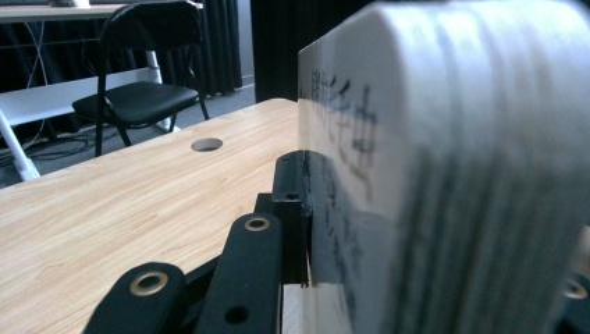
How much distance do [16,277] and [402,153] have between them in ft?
1.16

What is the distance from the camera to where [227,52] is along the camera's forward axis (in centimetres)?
238.9

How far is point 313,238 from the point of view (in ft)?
0.31

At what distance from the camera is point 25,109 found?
1429 millimetres

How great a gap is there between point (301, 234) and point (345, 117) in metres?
0.04

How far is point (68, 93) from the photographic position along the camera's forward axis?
1.54m

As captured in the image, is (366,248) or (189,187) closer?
(366,248)

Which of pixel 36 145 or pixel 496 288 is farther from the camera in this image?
pixel 36 145

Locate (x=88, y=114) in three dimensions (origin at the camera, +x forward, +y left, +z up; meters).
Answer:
(1.072, 0.739, 0.189)

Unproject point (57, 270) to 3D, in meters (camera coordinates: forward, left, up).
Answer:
(0.269, 0.213, -0.093)

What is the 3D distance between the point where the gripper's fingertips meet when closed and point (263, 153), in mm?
351

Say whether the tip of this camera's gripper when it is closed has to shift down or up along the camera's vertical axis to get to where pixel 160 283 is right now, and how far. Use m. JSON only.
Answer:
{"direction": "down", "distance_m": 0.017}

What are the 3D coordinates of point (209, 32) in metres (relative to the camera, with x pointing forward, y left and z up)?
(2.210, 0.628, 0.991)

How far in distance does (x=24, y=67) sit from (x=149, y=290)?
200.8 cm

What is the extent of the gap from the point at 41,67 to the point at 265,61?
1.17 metres

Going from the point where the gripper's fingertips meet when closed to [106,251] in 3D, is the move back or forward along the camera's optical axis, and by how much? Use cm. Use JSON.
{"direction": "forward", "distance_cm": 17.6}

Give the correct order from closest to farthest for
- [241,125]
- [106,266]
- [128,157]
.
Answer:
[106,266] < [128,157] < [241,125]

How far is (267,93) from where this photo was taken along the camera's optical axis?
59.40 inches

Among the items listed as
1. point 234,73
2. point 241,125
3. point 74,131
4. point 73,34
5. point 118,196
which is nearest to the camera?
point 118,196

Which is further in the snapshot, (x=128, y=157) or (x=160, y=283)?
(x=128, y=157)

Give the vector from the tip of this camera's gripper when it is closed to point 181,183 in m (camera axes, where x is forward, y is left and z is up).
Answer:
(0.277, 0.156, -0.013)

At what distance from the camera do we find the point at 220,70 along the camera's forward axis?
2.39 metres

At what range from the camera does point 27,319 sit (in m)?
0.23

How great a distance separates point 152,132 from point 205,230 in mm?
1641

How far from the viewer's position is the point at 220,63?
2.37m

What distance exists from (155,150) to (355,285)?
18.40 inches

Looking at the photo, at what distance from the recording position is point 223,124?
1.815 ft
